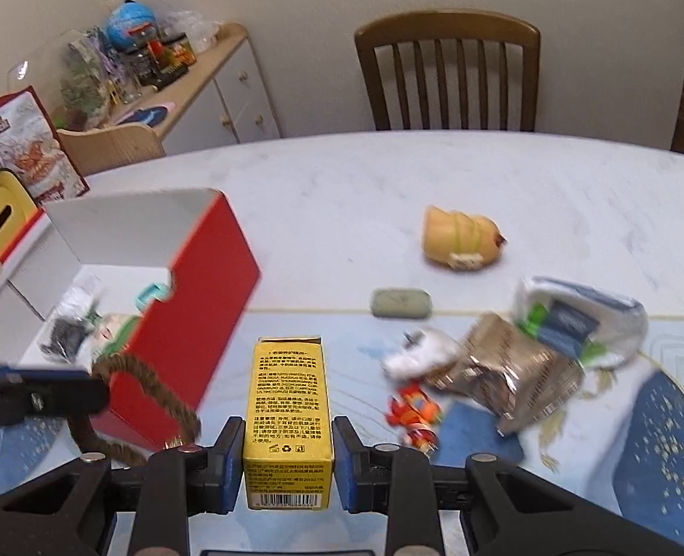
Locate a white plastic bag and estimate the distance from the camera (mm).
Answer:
(582, 312), 287 mm

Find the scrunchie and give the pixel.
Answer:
(154, 390)

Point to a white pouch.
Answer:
(422, 357)

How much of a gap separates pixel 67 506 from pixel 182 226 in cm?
36.4

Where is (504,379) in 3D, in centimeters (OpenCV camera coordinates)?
(10.7, 6.3, 26.9)

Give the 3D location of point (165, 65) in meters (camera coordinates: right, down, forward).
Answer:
(-0.385, -0.498, 0.870)

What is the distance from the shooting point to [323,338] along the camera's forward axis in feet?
1.181

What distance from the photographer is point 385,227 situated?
1.438 feet

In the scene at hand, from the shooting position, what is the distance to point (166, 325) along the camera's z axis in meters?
0.290

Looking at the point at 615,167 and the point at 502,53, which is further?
the point at 502,53

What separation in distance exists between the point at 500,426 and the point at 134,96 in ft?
3.036

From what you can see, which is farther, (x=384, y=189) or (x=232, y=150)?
(x=232, y=150)

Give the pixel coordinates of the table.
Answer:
(351,194)

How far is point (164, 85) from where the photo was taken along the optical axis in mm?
816

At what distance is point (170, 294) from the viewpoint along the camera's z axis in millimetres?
294

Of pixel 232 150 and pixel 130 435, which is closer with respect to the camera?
pixel 130 435

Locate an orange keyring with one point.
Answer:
(414, 413)

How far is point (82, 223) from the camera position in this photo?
1.413 feet

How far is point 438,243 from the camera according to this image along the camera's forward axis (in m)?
0.366

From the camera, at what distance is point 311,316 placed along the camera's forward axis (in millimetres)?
378

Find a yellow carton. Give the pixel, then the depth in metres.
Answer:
[289,419], 0.124 metres

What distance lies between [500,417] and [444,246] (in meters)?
0.153

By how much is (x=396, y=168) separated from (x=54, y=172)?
505 millimetres
